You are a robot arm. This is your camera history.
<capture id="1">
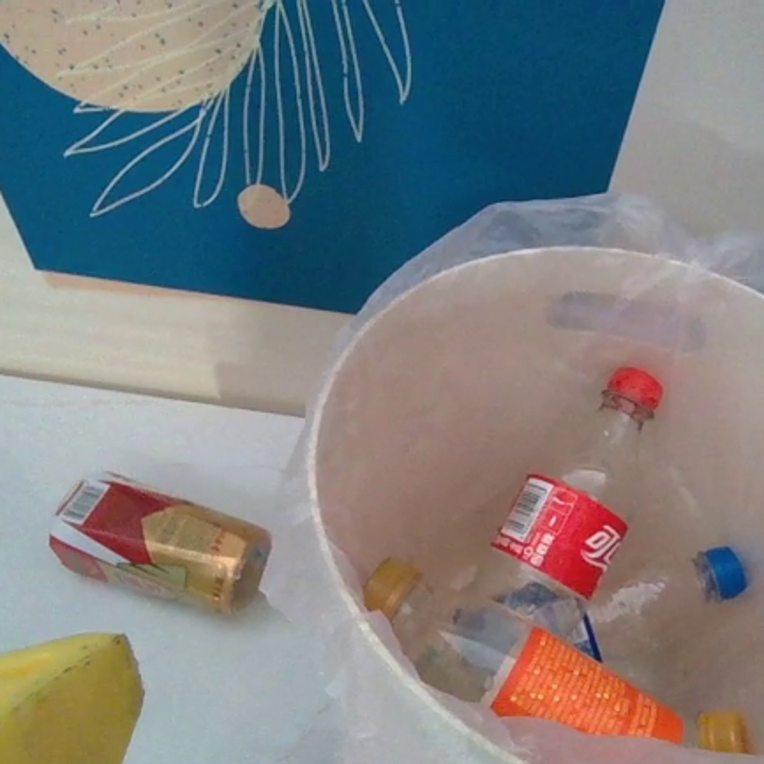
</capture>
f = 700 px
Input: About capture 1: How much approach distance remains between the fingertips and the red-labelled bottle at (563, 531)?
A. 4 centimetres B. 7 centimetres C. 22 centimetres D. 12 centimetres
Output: C.
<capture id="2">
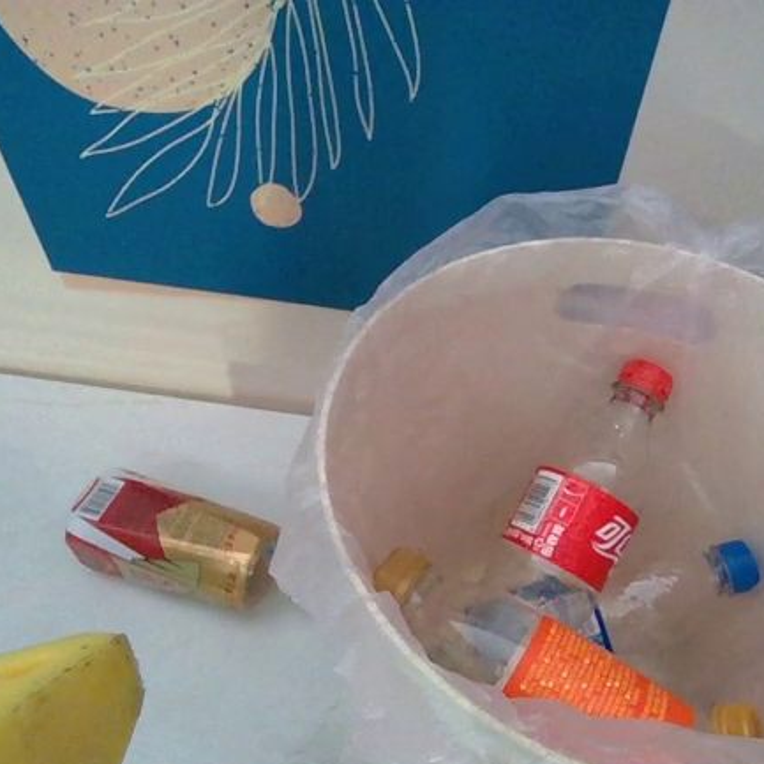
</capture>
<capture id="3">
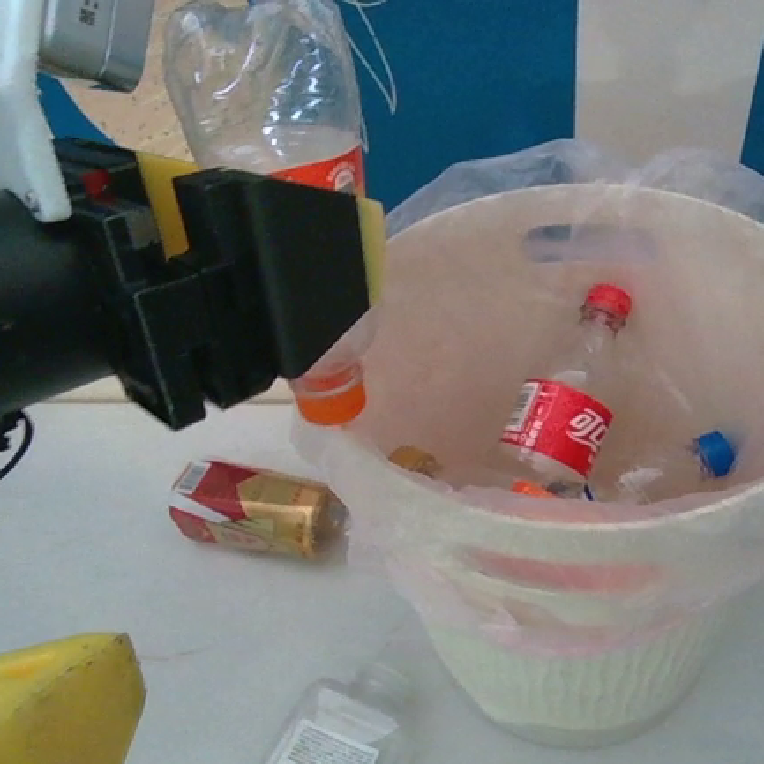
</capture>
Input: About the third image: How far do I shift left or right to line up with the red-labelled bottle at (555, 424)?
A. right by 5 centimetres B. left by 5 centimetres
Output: A.
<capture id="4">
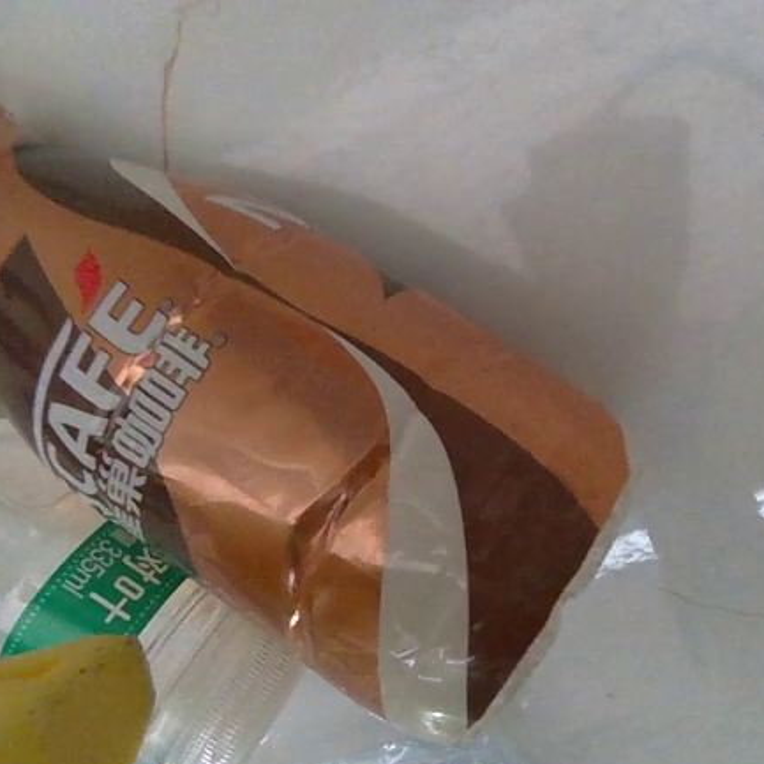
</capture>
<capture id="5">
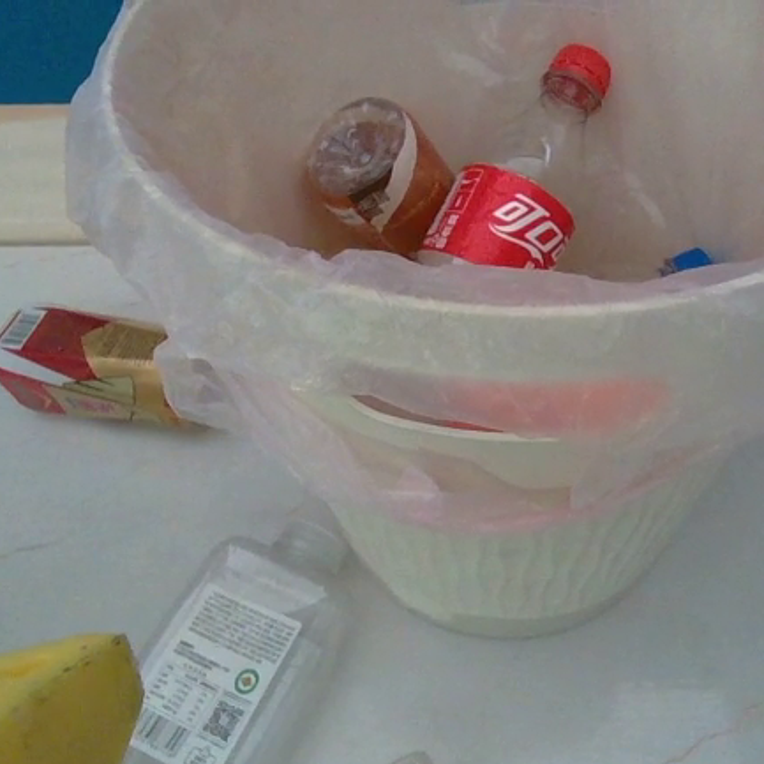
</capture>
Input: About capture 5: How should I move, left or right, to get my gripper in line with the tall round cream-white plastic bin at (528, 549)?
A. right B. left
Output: A.
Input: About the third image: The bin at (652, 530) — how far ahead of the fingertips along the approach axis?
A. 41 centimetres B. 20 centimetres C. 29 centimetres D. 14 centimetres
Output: D.
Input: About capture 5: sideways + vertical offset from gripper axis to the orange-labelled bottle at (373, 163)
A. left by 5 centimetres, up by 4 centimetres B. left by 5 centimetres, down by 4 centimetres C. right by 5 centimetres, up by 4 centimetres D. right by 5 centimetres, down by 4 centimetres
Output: A.
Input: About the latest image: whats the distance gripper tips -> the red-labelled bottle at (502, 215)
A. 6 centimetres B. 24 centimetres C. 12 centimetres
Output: B.
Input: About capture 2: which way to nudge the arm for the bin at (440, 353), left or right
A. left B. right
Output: A.
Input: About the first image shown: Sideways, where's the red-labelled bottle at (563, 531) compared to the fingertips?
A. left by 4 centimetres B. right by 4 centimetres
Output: B.
